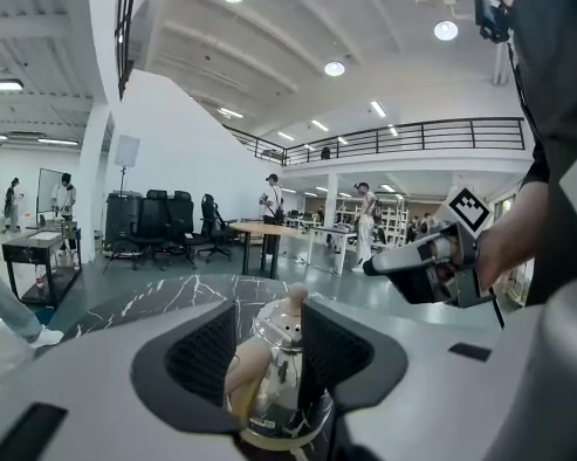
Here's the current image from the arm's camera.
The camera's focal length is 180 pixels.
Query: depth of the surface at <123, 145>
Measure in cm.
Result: 153.1 centimeters
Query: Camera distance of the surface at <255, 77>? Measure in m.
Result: 5.220 meters
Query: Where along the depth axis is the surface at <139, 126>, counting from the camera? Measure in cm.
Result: 237.3 centimeters
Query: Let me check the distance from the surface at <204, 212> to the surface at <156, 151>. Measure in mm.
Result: 1684 millimeters
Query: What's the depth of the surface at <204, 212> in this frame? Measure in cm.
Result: 282.5 centimeters
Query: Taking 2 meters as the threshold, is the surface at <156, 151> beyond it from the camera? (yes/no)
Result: yes
